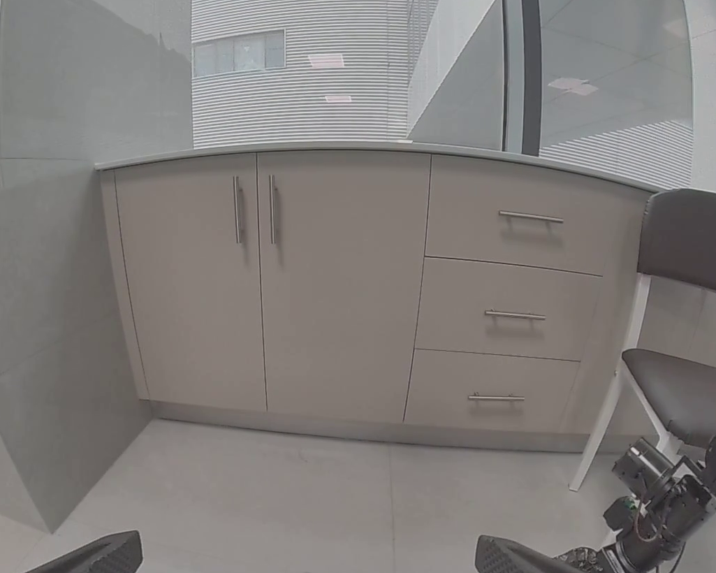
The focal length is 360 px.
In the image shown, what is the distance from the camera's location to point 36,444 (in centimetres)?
51.9

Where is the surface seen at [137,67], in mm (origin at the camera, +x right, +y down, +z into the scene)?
(-611, -683, 892)

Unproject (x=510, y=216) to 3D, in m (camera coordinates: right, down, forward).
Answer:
(0.333, -0.159, 0.787)

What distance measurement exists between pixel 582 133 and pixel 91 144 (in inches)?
60.08

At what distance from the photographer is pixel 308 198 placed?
79.9 cm

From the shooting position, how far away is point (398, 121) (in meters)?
1.27

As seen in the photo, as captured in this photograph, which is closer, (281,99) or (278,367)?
(278,367)

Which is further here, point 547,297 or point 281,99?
point 281,99

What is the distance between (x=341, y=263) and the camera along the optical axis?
2.733ft

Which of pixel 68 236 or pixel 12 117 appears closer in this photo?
pixel 12 117

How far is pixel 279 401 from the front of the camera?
0.93m

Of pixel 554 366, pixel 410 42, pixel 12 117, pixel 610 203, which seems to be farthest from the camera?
pixel 410 42

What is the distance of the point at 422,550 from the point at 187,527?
52.8 centimetres

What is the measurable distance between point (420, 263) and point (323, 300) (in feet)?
0.78

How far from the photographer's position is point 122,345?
0.87m

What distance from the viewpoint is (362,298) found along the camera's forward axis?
0.85 metres

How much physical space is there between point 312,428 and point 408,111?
1.11 m

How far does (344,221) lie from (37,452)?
33.16 inches

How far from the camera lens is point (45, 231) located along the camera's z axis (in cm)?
59.5

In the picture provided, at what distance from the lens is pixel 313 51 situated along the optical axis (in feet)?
4.00

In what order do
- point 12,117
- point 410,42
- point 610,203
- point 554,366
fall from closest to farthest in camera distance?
point 12,117 → point 610,203 → point 554,366 → point 410,42

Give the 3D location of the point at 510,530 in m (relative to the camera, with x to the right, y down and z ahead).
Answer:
(0.384, 0.547, 0.705)

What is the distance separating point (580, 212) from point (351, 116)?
83.3 cm
